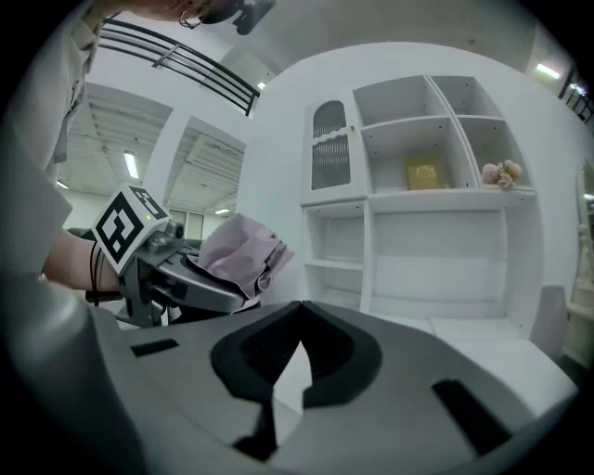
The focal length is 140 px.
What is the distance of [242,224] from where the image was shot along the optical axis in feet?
0.43

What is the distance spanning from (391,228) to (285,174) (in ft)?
2.80

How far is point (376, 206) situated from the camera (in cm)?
53.9

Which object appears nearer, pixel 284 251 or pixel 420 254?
pixel 284 251

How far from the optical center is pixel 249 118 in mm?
1540

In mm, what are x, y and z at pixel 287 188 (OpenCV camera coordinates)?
(-95, -355, 1042)

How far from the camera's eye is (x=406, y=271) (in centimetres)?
54.6

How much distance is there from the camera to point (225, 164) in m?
2.31

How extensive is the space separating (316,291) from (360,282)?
23.0 centimetres

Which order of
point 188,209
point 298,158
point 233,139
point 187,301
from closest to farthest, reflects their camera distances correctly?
point 187,301
point 298,158
point 233,139
point 188,209

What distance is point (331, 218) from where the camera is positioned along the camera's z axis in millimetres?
780

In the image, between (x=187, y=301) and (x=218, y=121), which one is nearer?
(x=187, y=301)

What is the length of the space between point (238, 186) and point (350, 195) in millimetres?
1450

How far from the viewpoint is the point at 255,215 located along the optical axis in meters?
1.26

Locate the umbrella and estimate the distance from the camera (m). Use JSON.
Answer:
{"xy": [242, 255], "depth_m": 0.135}

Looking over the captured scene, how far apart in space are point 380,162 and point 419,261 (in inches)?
20.72

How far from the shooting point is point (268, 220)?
3.741 ft

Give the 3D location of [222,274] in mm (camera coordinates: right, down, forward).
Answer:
(-82, 42, 135)
